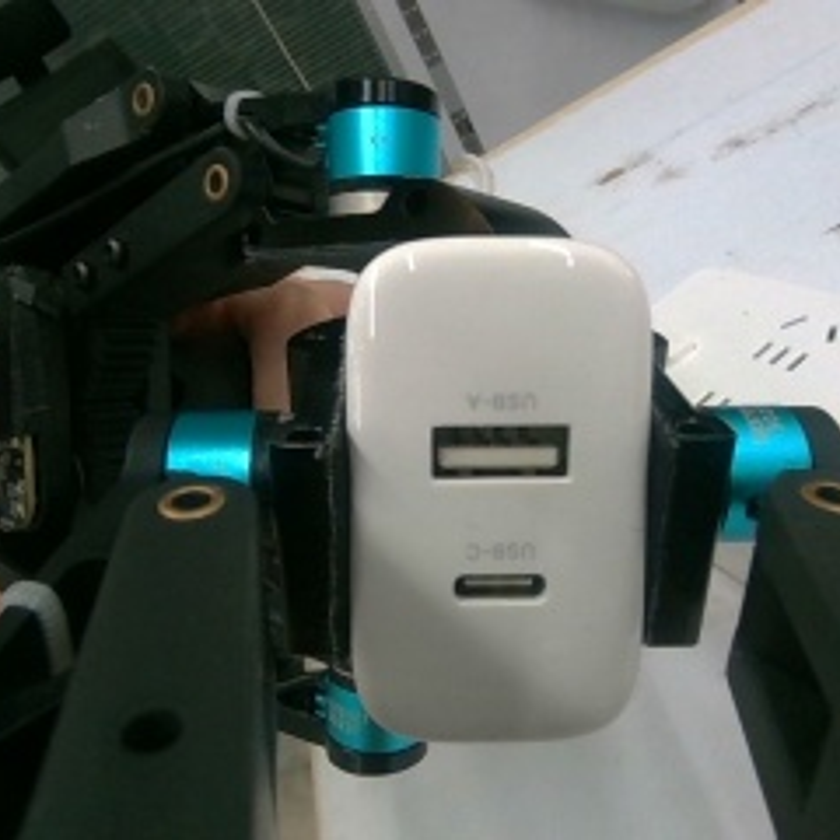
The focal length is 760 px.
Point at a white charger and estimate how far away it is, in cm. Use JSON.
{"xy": [498, 323], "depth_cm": 8.5}
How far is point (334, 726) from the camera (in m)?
0.113
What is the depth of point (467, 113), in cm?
186.9
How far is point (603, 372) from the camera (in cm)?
8.7
